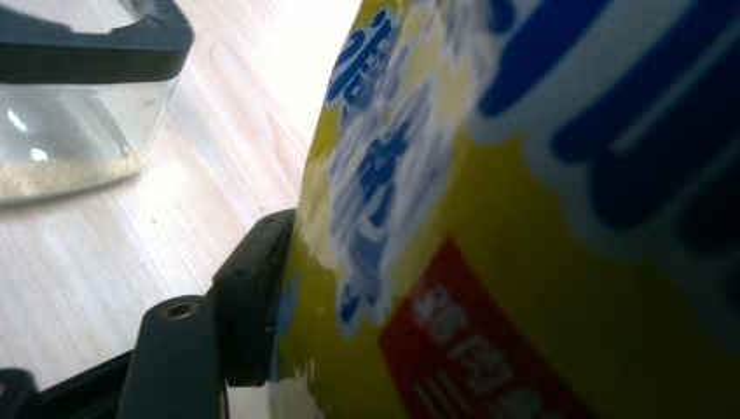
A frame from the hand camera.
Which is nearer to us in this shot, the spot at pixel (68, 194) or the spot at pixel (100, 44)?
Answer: spot at pixel (100, 44)
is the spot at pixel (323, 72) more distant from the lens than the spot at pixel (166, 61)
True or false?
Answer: True.
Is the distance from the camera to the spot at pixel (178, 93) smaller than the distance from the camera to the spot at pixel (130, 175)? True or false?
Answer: False.
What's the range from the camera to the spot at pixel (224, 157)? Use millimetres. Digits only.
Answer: 221
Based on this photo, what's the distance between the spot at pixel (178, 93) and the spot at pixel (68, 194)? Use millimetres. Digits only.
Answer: 94
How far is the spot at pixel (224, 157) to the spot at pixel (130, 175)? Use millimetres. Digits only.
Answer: 54
